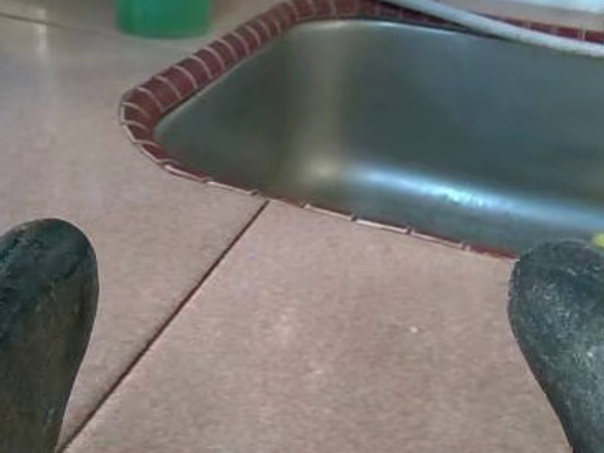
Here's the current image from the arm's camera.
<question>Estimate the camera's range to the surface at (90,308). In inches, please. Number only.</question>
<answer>3.9</answer>
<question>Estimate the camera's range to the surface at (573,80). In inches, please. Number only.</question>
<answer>19.7</answer>
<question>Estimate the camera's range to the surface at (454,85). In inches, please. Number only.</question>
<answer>20.8</answer>
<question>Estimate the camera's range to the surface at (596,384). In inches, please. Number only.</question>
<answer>3.2</answer>
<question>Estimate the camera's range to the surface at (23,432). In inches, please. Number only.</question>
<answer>2.9</answer>
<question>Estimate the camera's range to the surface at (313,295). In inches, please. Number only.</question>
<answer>8.2</answer>
